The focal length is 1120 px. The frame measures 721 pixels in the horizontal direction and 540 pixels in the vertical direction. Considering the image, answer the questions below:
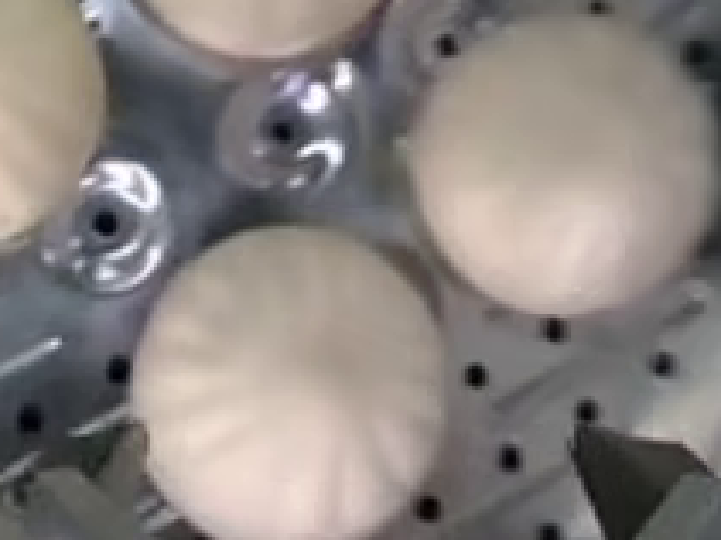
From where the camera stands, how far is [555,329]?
1.000 ft

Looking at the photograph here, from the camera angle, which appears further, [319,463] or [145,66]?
[145,66]

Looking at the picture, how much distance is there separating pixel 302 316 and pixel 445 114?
63mm

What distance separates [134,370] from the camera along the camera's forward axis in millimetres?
260

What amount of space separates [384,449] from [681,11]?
5.97 inches

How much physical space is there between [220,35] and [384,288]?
0.072 metres

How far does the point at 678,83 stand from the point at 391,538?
0.135m

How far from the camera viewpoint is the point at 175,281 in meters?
0.263

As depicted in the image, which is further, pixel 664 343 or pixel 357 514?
pixel 664 343

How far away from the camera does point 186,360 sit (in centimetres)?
24.9

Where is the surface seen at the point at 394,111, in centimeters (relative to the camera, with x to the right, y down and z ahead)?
(0.9, -4.2, 29.4)

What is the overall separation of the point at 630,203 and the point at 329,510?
98 mm

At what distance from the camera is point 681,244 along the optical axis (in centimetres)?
27.3

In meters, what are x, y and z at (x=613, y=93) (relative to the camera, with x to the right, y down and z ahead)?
(0.059, -0.042, 0.264)

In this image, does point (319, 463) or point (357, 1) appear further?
point (357, 1)

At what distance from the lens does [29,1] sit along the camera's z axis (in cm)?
24.2

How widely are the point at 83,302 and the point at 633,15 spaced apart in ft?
0.549

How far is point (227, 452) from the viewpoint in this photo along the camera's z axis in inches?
9.54

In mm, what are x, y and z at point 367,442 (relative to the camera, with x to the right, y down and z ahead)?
(1, 37, 246)

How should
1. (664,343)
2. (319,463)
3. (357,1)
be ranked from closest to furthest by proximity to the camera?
(319,463) → (357,1) → (664,343)

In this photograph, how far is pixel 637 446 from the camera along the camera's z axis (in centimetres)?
21.0

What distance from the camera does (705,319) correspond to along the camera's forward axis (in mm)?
305

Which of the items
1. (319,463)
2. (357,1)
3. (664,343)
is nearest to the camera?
(319,463)
